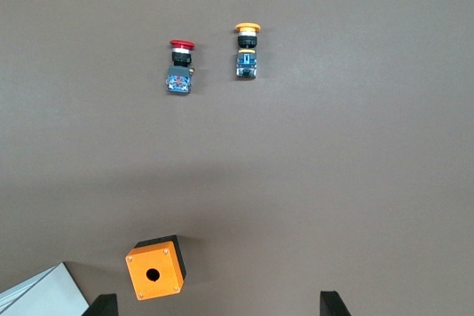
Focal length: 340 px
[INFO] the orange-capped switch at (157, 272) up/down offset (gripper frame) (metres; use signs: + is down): 0.144
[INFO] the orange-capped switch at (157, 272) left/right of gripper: left
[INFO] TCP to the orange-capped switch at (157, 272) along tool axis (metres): 0.377
